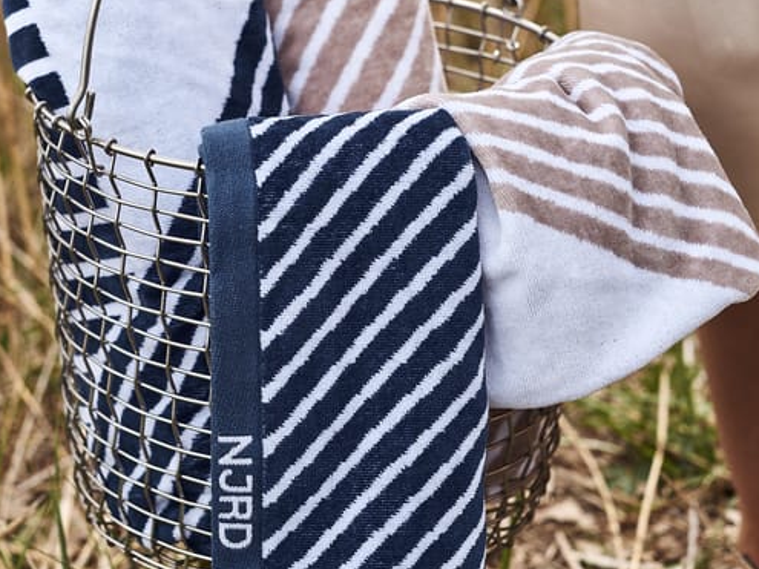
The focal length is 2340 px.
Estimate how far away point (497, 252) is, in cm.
177.1
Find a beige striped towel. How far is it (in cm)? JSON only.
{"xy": [595, 220], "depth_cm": 177.9}
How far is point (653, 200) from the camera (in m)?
1.821
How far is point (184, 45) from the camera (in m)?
2.053
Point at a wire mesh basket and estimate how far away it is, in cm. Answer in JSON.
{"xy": [166, 279], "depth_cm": 193.4}
